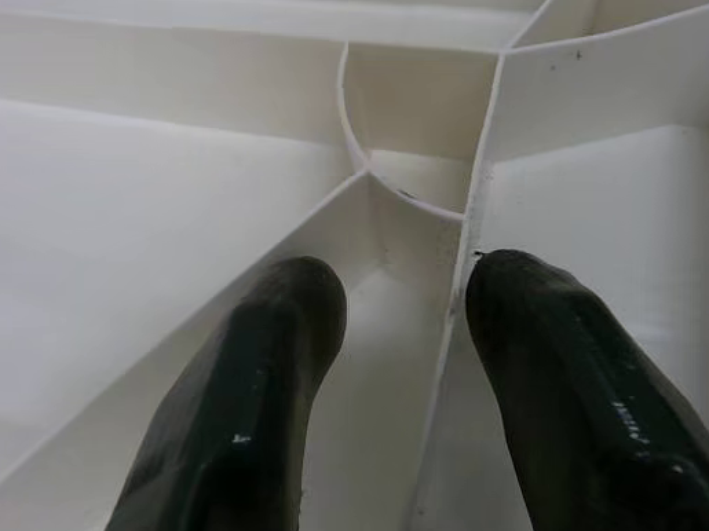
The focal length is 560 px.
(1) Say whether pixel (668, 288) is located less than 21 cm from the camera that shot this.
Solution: Yes
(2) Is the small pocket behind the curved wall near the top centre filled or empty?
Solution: The small pocket looks empty.
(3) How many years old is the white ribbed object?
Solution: Can't tell from the photo.
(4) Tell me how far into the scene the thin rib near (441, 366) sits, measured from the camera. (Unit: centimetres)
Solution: 9.9
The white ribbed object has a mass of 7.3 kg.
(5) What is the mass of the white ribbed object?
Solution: 7.3 kg
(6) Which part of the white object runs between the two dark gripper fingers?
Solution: A thin white rib runs between the two dark fingers, right beside the tip of the right one.
